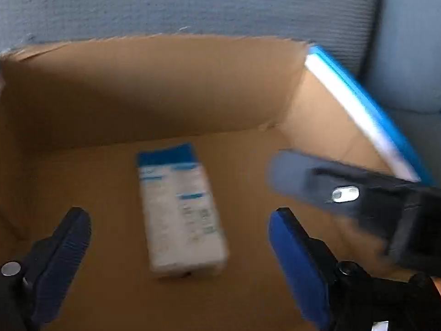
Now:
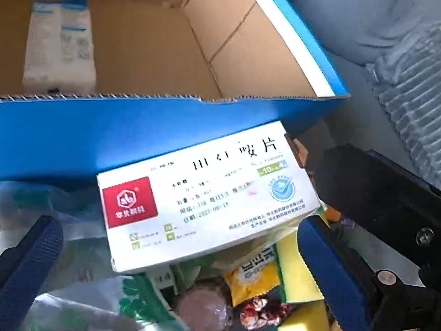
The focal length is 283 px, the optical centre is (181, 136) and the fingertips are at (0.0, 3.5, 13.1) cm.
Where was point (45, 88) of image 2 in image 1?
[178, 274]
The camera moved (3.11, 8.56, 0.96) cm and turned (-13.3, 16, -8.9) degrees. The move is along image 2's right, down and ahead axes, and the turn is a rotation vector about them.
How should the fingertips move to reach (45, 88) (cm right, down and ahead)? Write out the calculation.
Match in image 1: (178, 274)
Lens distortion: too large to triangulate
Depth by eye ~ 19.2 cm
Right of the camera ~ -10.1 cm
Down from the camera ~ -3.6 cm
Offset = (right, down, depth) - fingertips = (-10.1, -3.6, 19.2) - (0.0, 3.5, 13.1) = (-10.1, -7.1, 6.1) cm
If I closed now, would that point be between the fingertips? no
